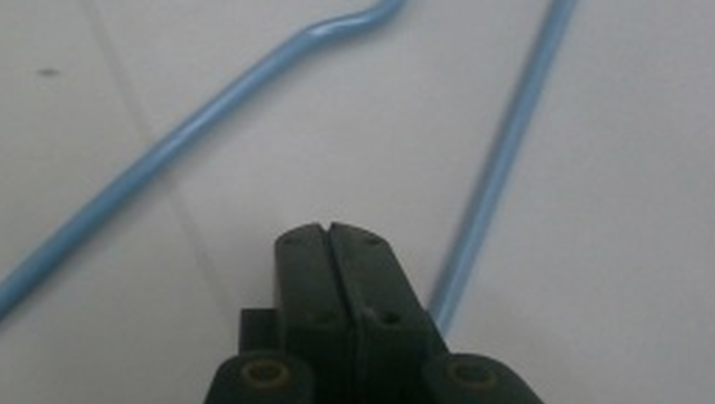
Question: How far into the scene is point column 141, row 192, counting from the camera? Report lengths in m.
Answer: Maybe 0.128 m.

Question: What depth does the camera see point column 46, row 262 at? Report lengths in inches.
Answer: Estimated at 4.7 in.

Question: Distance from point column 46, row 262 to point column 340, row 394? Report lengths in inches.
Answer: ~3.1 in

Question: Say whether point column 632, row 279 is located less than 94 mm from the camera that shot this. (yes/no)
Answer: no

